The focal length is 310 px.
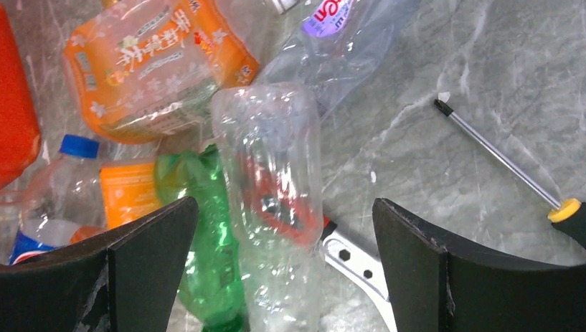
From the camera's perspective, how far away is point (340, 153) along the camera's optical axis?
24.1cm

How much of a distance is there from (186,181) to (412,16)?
0.20 m

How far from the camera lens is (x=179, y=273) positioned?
13.0 centimetres

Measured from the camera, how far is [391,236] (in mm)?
121

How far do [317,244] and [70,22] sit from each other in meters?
0.37

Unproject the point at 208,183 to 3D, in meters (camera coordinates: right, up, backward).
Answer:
(-0.057, -0.012, -0.211)

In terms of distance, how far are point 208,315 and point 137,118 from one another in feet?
0.52

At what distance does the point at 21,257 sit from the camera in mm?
278

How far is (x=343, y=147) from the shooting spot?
0.789 ft

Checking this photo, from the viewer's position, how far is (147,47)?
255mm

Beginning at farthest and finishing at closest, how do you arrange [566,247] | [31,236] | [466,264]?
[31,236], [566,247], [466,264]

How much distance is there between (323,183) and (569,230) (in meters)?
0.16

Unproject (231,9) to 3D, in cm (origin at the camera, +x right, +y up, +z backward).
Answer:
(-4.8, 12.0, -23.9)

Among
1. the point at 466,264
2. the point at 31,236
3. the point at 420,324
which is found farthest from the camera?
the point at 31,236

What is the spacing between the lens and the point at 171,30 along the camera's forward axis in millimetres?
251

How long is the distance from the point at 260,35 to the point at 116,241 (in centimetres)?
21.1

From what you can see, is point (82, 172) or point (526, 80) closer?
point (526, 80)

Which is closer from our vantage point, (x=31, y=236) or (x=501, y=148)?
(x=501, y=148)

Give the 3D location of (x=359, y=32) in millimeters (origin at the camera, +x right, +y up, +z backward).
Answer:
(45, 90, -209)

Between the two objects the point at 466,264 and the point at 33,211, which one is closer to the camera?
the point at 466,264

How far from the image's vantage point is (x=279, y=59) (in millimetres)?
231

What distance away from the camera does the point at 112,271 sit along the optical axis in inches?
3.26

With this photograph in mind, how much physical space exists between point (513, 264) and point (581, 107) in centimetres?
19.2
